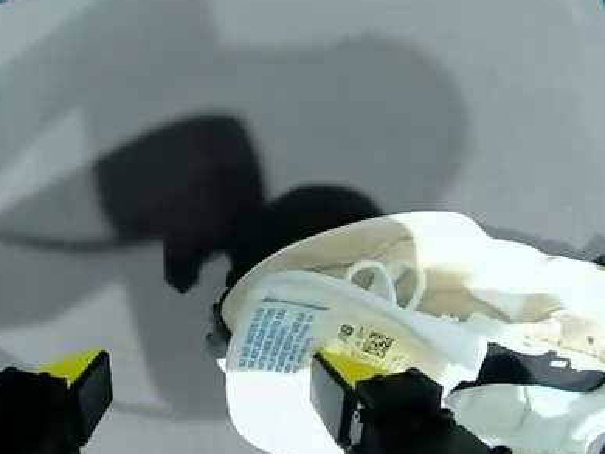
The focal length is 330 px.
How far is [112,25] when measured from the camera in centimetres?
17.6

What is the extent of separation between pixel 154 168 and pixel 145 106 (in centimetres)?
4.2

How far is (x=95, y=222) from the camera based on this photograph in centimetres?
18.4

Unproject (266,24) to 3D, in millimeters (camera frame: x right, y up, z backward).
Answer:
(-16, 124, -174)

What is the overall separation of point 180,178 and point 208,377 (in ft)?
0.41

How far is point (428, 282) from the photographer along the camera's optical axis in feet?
0.56

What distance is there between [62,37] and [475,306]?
0.35 meters

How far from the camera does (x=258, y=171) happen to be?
17.9 centimetres

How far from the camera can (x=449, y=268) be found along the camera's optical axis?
0.17 meters

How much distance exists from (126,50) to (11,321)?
0.809 feet

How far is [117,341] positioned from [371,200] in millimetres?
187

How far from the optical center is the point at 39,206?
0.607 ft

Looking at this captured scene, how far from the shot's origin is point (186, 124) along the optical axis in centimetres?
17.9

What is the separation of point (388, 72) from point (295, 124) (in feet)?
0.21

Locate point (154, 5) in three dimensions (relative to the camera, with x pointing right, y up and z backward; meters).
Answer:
(-0.093, 0.158, -0.174)

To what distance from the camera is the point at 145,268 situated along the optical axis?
0.18m

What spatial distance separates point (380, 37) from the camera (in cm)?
17.2

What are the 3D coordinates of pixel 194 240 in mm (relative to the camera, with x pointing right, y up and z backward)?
(-62, -8, -182)
